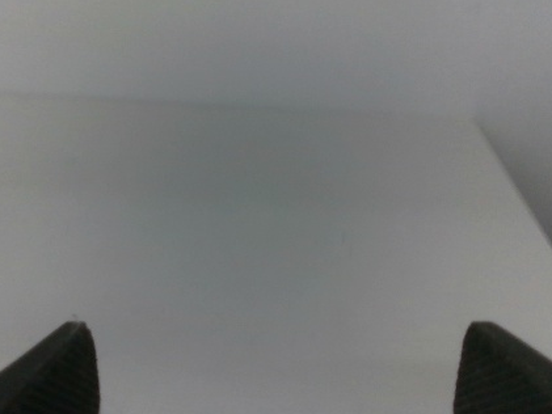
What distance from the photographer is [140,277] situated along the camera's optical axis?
0.386 m

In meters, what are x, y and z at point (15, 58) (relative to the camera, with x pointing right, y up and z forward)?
(-0.266, 0.152, 0.596)

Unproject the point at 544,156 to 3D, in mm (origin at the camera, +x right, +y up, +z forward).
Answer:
(296, 56, 673)

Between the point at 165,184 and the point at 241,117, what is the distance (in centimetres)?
15.3

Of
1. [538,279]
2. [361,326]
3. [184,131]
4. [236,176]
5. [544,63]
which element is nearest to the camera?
[361,326]

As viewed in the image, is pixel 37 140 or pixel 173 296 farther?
pixel 37 140

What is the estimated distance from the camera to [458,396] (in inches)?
4.77

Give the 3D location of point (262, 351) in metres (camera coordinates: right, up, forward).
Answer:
(-0.008, -0.084, 0.343)

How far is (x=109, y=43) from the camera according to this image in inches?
23.51

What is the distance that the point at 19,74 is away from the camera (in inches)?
23.84

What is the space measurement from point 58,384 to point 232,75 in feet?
1.808

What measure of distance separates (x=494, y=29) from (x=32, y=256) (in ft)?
1.573

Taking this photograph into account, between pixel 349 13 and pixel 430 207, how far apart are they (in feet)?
0.727

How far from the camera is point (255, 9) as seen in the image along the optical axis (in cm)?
58.8

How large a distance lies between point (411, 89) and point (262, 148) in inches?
7.27

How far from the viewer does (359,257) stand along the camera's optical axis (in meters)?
0.429

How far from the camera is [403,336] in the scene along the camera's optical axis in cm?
36.6

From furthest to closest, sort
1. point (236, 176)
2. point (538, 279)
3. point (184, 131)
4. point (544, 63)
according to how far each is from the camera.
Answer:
point (544, 63), point (184, 131), point (236, 176), point (538, 279)

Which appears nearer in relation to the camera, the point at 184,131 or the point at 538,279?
the point at 538,279

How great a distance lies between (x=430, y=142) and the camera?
0.599 meters

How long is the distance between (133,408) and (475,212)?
12.54 inches

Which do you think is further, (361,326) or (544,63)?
(544,63)

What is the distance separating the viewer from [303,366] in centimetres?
33.8
